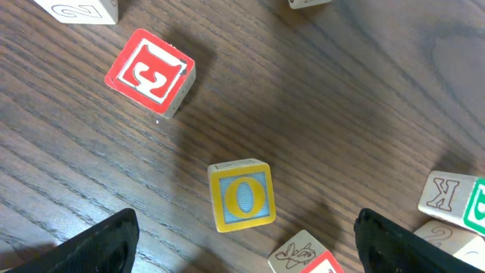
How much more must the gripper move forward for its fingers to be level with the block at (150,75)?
1.6 in.
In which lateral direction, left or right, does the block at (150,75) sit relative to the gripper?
Left.
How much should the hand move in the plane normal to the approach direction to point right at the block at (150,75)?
1.6 in to the left, 1.9 in up.
